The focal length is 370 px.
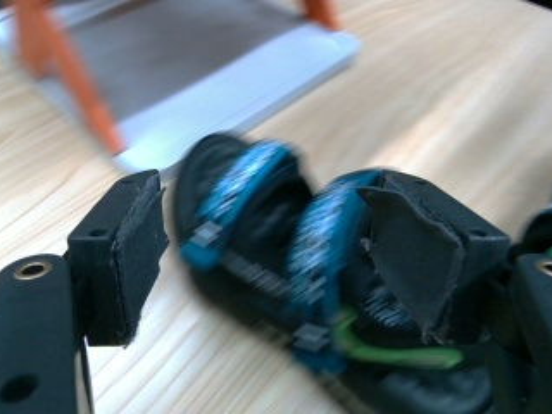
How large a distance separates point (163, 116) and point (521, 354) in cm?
24.9

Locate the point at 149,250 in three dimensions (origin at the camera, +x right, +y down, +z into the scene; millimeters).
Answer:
(-33, 11, 94)

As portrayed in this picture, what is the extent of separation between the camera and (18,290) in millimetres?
63

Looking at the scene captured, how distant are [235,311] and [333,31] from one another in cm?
28.5

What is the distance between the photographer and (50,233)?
0.205 meters

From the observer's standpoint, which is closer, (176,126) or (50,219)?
(50,219)

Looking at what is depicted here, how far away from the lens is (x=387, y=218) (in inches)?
3.93

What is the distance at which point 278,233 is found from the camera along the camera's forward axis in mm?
170

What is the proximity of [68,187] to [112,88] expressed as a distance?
9.3cm

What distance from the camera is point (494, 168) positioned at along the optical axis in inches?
11.24

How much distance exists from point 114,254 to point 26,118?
0.251 metres

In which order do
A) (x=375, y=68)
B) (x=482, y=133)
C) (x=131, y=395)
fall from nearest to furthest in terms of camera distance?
(x=131, y=395), (x=482, y=133), (x=375, y=68)

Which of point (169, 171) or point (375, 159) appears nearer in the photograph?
point (169, 171)

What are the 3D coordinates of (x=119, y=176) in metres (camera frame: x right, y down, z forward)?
(-0.102, -0.020, 0.236)

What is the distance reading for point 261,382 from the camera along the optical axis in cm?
17.4

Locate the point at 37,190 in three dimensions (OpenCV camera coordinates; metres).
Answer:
(-0.150, -0.010, 0.221)

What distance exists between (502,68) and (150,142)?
340mm

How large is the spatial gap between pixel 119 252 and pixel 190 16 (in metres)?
0.344

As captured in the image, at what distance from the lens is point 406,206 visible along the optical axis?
0.091m

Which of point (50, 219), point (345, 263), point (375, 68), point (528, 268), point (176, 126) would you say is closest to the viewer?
point (528, 268)

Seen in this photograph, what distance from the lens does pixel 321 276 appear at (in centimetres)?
13.2

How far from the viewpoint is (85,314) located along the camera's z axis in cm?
7.2

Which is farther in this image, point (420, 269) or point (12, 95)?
point (12, 95)
